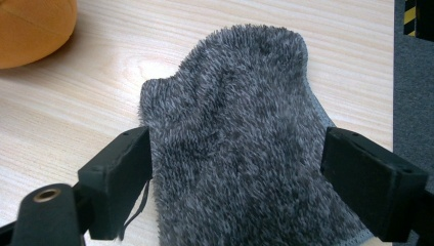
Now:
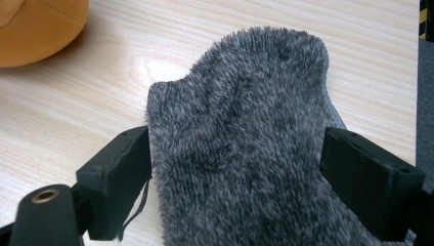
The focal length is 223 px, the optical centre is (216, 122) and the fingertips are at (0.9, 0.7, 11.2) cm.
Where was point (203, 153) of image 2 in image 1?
[192, 141]
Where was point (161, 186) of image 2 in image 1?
[154, 172]
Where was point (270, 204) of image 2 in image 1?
[255, 184]
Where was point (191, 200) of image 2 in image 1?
[183, 185]
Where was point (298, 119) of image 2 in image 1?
[279, 107]
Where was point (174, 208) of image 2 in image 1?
[167, 193]
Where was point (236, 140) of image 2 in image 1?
[223, 128]
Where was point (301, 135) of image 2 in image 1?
[282, 121]
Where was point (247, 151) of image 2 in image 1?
[232, 137]
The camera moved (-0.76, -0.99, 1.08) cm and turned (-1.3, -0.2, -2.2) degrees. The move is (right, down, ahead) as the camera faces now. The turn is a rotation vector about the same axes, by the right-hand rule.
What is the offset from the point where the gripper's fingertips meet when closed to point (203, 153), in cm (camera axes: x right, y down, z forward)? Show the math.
In image 1: (192, 141)
Lens distortion: small
Without the rotation = (192, 141) rotated by (1.3, 0.2, 2.2) degrees = (192, 135)
Shift in y = 135 - 153 = -18 px
Pixels from centre = 135 - 122 = 13 px
Depth = (focal length · move down - pixels from centre · move ahead) / shift = (223 · (-0.99) - 13 · 1.08) / (-18) = (-220.77 - 14.04) / (-18) = -234.81 / (-18) = 13.0 cm
Right of the camera = (x - centre x) · depth / focal length = (203 - 216) · 13.0 / 223 = -0.8 cm
Down from the camera = (y - centre y) · depth / focal length = (153 - 122) · 13.0 / 223 = 1.8 cm
From the fingertips = (right, down, depth) - fingertips = (-0.8, 1.8, 13.0) - (0.9, 0.7, 11.2) = (-1.7, 1.1, 1.8) cm
Between the fingers? maybe
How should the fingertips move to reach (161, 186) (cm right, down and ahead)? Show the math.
In image 1: (154, 172)
Lens distortion: small
Without the rotation = (154, 172) rotated by (1.3, 0.2, 2.2) degrees = (153, 164)
Shift in y = 164 - 186 = -22 px
Pixels from centre = 164 - 122 = 42 px
Depth = (focal length · move down - pixels from centre · move ahead) / shift = (223 · (-0.99) - 42 · 1.08) / (-22) = (-220.77 - 45.36) / (-22) = -266.13 / (-22) = 12.1 cm
Right of the camera = (x - centre x) · depth / focal length = (161 - 216) · 12.1 / 223 = -3.0 cm
Down from the camera = (y - centre y) · depth / focal length = (186 - 122) · 12.1 / 223 = 3.5 cm
From the fingertips = (right, down, depth) - fingertips = (-3.0, 3.5, 12.1) - (0.9, 0.7, 11.2) = (-3.9, 2.8, 0.9) cm
Between the fingers? no
